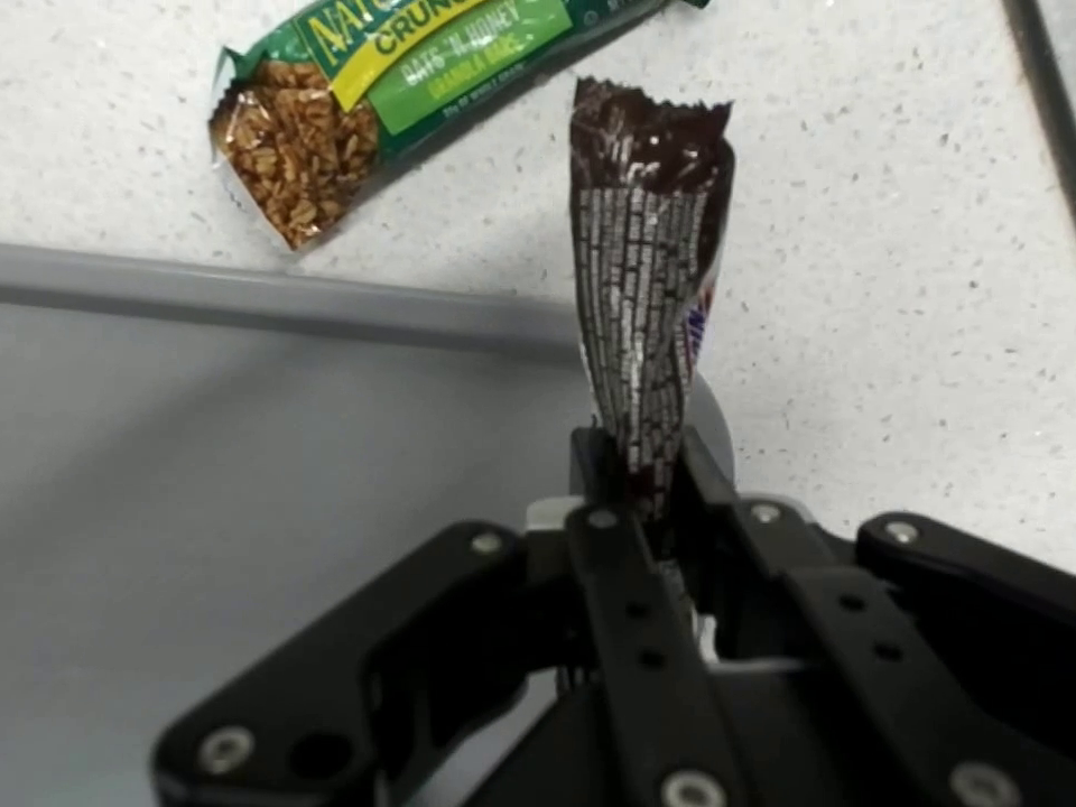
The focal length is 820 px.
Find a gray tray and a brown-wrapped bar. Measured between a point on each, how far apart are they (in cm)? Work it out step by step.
Gray tray: at (45, 538), depth ≈ 27.1 cm
Brown-wrapped bar: at (646, 258), depth ≈ 13.7 cm
Difference in the image plane ≈ 18.7 cm
Depth difference = 27.1 - 13.7 = 13.4 cm
Straight-line distance = sqrt(difference in the image plane^2 + depth difference^2) = sqrt(18.7^2 + 13.4^2) = 23.0 cm
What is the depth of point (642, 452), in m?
0.15
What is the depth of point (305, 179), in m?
0.22
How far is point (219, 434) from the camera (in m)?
0.26
